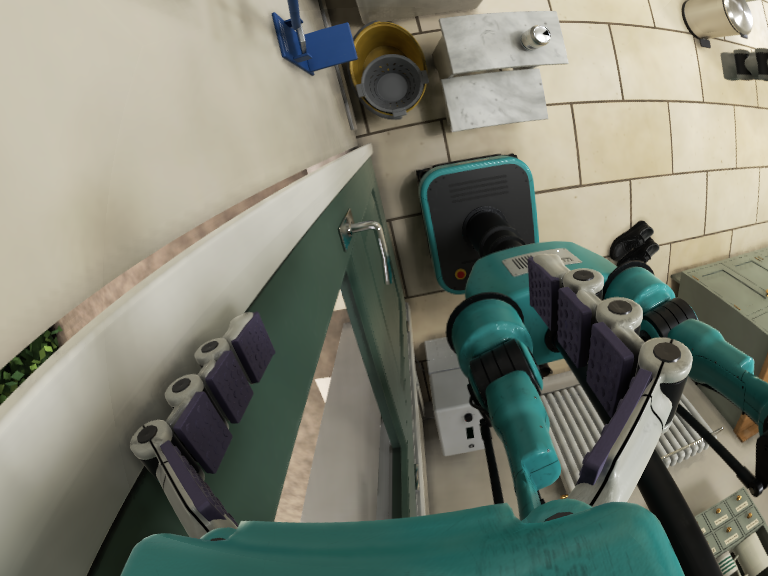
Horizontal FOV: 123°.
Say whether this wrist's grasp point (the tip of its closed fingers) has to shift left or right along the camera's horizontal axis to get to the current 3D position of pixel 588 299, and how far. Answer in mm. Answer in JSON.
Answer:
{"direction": "right", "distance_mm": 60}

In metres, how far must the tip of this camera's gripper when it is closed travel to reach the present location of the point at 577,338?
0.075

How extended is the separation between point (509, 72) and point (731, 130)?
1.665 m

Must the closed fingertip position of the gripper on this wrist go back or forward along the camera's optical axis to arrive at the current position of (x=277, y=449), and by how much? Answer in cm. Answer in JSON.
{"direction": "forward", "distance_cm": 7.3}

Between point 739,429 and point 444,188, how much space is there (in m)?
1.974

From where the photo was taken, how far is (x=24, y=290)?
0.099m

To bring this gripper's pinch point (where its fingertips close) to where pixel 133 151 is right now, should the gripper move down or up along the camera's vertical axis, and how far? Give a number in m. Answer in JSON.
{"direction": "up", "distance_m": 0.098}

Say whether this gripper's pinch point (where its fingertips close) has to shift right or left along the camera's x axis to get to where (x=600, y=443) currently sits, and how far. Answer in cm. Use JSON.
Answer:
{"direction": "right", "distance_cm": 3.7}

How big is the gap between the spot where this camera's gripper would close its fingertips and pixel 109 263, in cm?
15.7

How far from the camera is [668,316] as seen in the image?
20.17 inches

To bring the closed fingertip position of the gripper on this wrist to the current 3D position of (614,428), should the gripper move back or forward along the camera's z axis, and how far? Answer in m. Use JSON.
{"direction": "back", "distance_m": 0.092}

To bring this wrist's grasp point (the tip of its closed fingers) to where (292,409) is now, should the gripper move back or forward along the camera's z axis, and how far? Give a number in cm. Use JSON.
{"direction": "forward", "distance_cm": 11.5}

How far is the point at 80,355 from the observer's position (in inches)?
3.15

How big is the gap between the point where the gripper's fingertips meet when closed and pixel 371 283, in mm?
662

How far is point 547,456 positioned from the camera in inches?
14.22

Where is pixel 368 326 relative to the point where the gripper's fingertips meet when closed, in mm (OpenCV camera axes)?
(-34, 67, 546)

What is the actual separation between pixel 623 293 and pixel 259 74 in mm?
769

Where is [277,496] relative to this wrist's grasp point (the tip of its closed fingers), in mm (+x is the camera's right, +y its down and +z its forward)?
(-75, 130, 53)

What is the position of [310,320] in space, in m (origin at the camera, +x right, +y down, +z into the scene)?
(-0.074, 0.033, 0.353)

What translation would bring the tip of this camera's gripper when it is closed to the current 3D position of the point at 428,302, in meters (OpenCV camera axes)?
(0.224, 0.066, 1.673)
